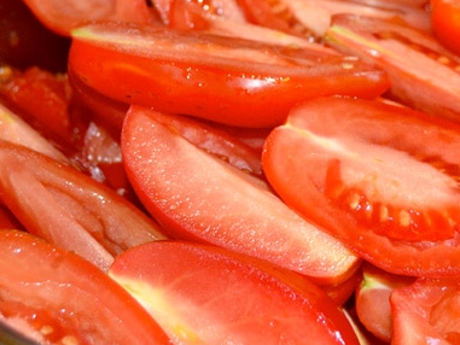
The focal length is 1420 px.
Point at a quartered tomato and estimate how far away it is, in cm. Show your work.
Pixel: (211, 72)
Opposite edges: (69, 58), (385, 87)
Apparent size = √((385 - 69)² + (87 - 58)²) = 317 px
Physical size ≈ 7.2 cm
Depth = focal length × physical size / apparent size = 1420 × 7.2 / 317 = 32.3 cm
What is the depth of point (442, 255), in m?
0.299
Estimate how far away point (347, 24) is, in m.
0.353
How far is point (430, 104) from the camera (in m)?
0.341
